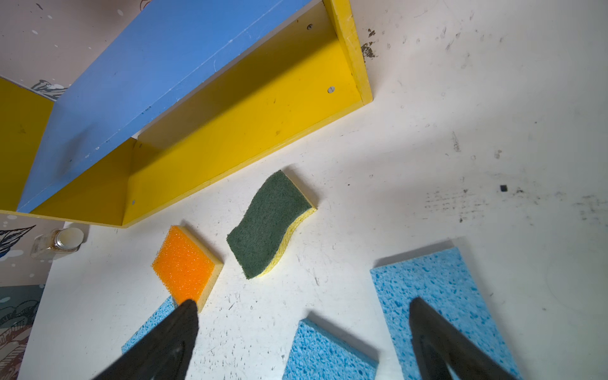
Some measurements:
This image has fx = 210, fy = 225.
Input: vertically in the picture, does the blue board near 184,37 go down or up to reach the green-topped sponge?
Output: down
Input: To align with the stationary gripper, must the blue board near 184,37 move right? Yes or no?
Output: yes
Input: left or right: which way does the blue board near 184,37 go to reach the green-topped sponge?
Output: right
Input: Would a 0.23 meters forward shift leave the gripper's fingertips short of the green-topped sponge? Yes or no?
Output: no
Input: Would 0.3 meters of travel straight ahead put the fingertips short of the blue board near 184,37? Yes or no?
Output: no
